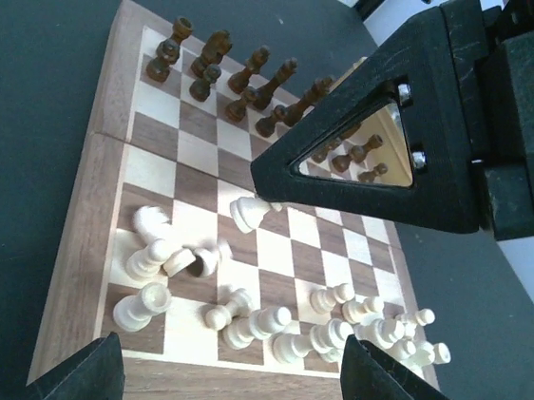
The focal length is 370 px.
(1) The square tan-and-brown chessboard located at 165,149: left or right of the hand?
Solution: left
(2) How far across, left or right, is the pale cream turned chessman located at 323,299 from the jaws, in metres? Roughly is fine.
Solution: right 0.06 m
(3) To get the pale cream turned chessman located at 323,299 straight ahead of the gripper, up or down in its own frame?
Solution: down
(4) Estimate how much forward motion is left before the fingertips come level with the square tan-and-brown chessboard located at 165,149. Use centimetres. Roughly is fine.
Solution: 16 cm
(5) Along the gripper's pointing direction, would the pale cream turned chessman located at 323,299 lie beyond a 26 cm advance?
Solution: no
